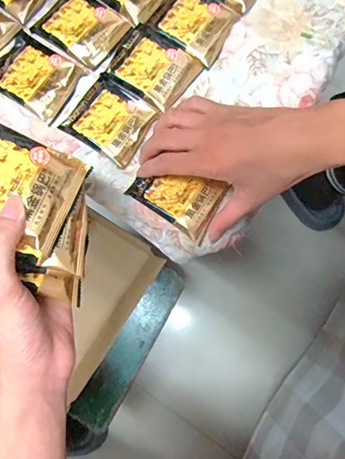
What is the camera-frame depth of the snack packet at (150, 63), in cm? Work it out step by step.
Opposite edges: (121, 45), (186, 89)
Real size across the view ≈ 8.7 cm
Size in pixels = sqrt((186 - 121)^2 + (89 - 45)^2) = 78 px
Focal length ≈ 390 px
Depth = focal length * real size / size in pixels = 390 * 8.7 / 78 = 43.5 cm
